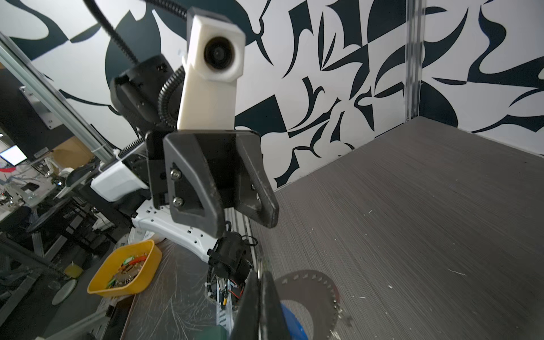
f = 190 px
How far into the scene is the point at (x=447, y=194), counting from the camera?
Close to 0.460 metres.
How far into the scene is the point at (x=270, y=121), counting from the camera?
Close to 0.669 metres.
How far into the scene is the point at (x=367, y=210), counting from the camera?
Close to 0.513 metres.
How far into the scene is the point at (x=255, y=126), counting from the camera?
Close to 0.665 metres.
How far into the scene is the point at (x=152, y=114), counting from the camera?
Close to 0.201 metres.
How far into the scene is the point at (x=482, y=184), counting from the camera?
Close to 0.444 metres.
